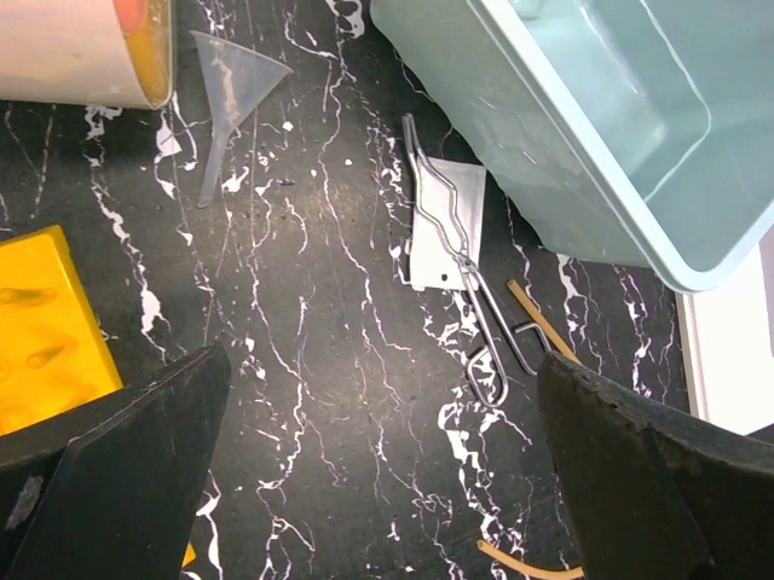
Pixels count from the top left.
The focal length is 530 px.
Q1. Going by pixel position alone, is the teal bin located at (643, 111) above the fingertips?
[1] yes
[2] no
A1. [1] yes

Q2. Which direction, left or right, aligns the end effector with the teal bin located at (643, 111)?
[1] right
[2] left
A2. [1] right

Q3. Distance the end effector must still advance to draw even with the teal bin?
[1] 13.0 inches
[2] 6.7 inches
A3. [1] 13.0 inches

